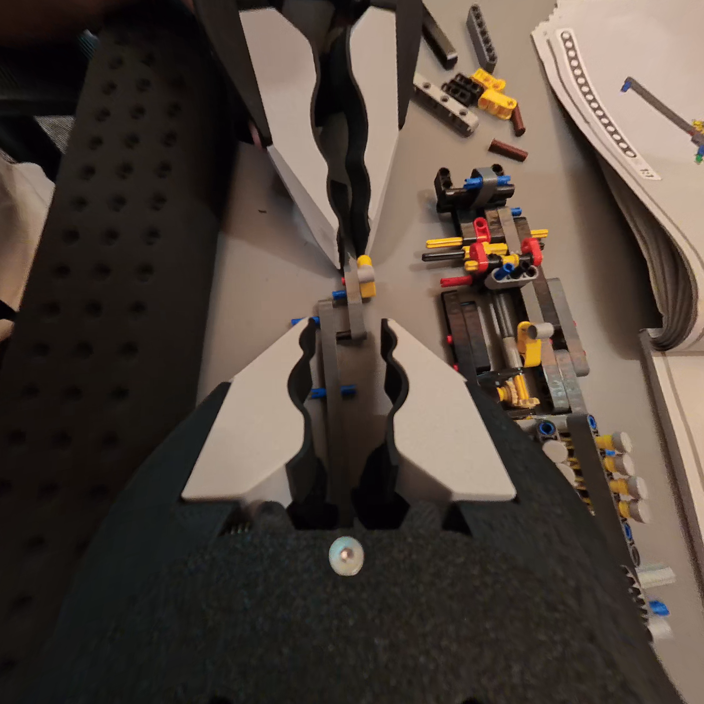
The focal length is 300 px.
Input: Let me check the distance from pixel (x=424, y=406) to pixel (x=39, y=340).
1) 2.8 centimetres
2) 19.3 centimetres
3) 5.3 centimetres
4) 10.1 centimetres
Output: 2)
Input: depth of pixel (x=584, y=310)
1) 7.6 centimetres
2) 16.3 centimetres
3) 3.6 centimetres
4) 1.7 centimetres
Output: 2)
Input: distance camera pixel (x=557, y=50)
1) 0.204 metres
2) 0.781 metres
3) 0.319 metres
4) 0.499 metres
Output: 1)
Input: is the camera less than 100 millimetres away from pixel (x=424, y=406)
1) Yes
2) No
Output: 1)
